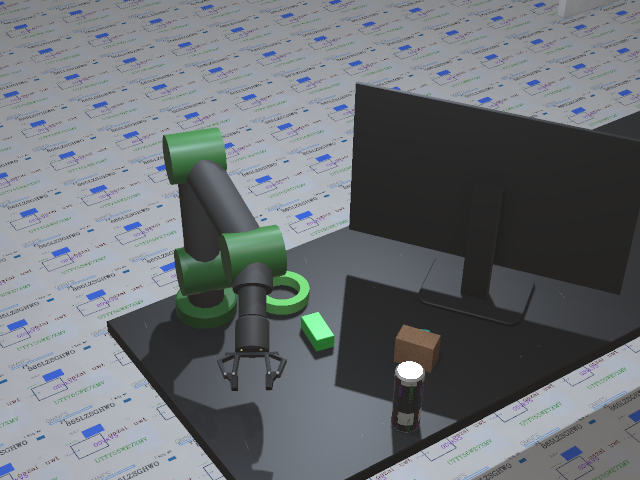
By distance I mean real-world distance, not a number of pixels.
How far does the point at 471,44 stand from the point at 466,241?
8.691 ft

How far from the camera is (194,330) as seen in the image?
2341 millimetres

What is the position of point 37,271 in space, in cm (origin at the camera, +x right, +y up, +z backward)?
(-87.6, -9.8, -362.4)

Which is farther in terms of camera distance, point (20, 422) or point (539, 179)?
point (20, 422)

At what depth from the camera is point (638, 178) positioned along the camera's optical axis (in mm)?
2162

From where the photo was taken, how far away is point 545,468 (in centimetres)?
302.5

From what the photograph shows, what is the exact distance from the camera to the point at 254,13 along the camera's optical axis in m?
5.069

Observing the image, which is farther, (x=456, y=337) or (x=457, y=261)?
(x=457, y=261)

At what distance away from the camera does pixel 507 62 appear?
4.765 metres

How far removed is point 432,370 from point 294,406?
0.934 feet

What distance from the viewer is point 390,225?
243.4 centimetres

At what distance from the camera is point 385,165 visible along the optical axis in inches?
92.60

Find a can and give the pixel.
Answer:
[407, 396]

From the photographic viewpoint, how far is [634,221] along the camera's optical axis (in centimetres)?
221.7

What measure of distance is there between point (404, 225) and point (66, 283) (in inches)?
59.39

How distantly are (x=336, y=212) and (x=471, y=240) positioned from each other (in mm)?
1582

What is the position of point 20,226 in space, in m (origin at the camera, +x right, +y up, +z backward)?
(-0.975, 0.044, -3.807)

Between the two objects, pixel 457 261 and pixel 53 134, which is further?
pixel 53 134
